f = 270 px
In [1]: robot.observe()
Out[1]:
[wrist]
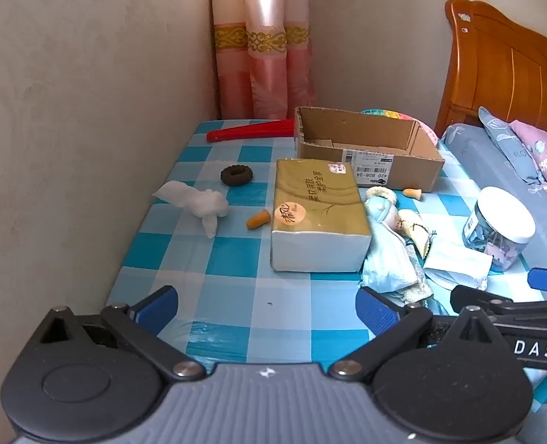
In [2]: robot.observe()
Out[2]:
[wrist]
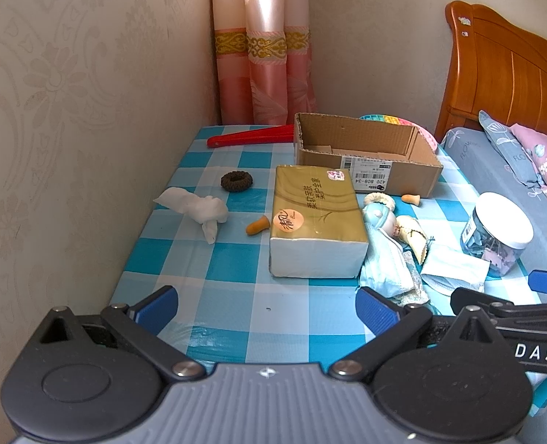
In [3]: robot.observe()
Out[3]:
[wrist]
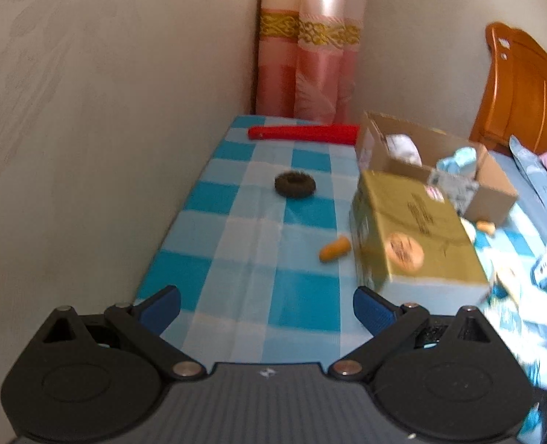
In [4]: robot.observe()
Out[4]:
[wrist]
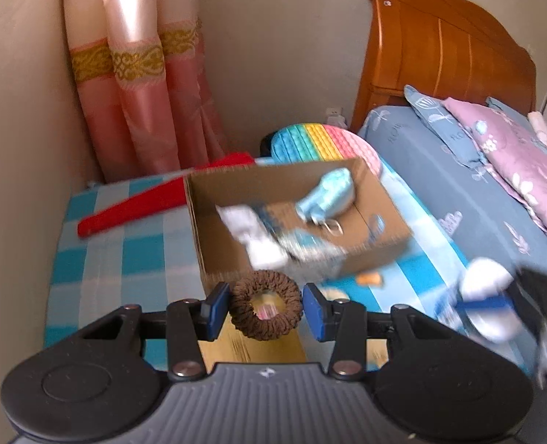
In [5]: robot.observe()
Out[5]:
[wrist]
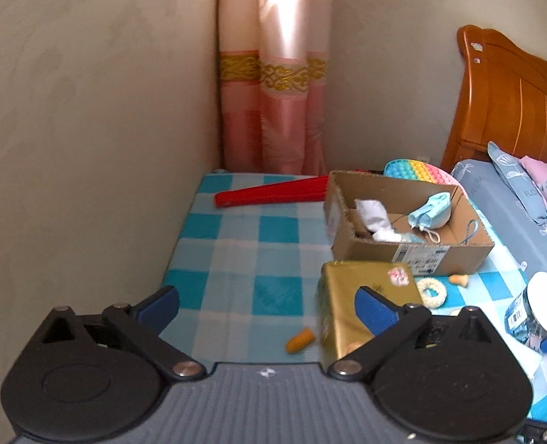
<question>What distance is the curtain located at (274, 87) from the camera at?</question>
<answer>approximately 18.2 inches</answer>
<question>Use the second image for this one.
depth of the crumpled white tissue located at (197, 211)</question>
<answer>approximately 12.6 inches</answer>
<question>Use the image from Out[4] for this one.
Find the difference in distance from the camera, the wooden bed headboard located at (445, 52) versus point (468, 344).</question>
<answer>approximately 31.9 inches</answer>
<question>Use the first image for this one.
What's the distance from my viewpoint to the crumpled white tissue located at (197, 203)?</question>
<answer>approximately 12.4 inches</answer>
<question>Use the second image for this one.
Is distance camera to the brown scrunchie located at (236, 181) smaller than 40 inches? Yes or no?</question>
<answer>yes</answer>
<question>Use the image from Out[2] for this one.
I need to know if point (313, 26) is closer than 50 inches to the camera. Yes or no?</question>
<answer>yes</answer>
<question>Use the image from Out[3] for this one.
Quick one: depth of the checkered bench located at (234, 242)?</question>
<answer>approximately 9.9 inches</answer>
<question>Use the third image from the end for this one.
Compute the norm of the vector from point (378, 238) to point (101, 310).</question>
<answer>approximately 7.9 inches</answer>
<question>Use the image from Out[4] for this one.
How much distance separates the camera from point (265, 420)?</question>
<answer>approximately 1.7 inches</answer>
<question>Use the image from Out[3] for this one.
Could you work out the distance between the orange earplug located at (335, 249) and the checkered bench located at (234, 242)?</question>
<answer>approximately 3.6 inches</answer>
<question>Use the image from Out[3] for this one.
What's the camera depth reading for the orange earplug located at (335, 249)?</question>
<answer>approximately 9.4 inches</answer>
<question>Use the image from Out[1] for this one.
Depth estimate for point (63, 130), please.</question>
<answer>approximately 6.9 inches</answer>
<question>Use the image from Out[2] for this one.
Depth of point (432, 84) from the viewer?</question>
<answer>approximately 40.6 inches</answer>
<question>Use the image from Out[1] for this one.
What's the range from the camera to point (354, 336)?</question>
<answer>approximately 9.0 inches</answer>
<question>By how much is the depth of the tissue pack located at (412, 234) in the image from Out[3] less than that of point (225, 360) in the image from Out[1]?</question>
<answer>1.2 inches</answer>
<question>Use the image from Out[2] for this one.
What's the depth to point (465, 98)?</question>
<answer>approximately 34.4 inches</answer>
